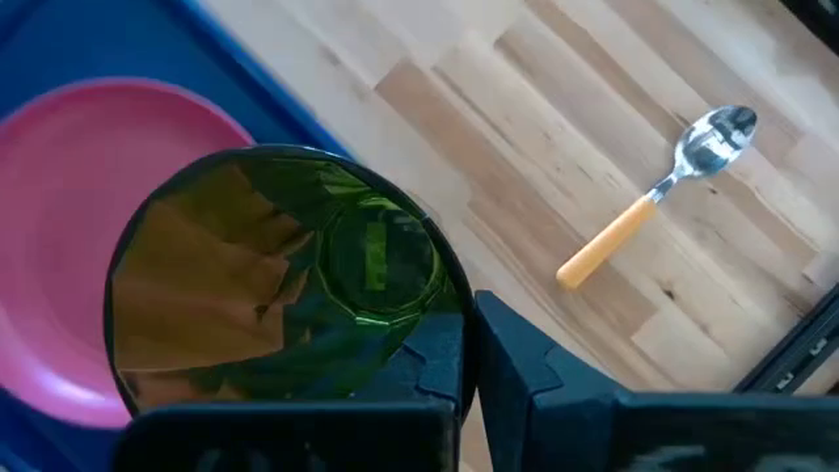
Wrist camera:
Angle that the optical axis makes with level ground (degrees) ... 88
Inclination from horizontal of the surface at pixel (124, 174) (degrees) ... 9
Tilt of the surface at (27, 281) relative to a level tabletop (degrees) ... 30
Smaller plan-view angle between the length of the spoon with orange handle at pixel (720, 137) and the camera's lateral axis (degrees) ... 45
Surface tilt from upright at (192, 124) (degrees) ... 51
